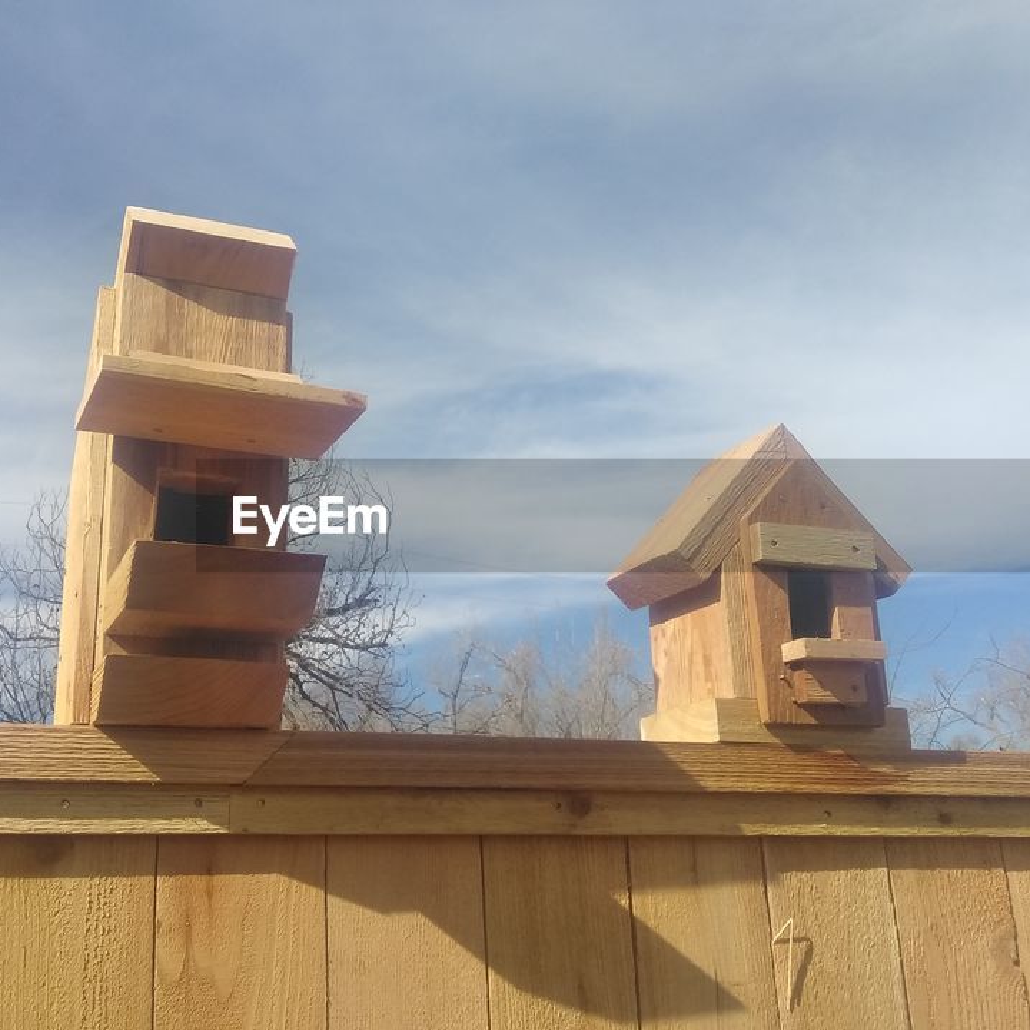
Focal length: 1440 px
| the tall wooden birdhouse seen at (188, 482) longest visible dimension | 0.41 m |
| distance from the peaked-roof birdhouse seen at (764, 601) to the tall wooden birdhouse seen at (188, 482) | 0.56 m |
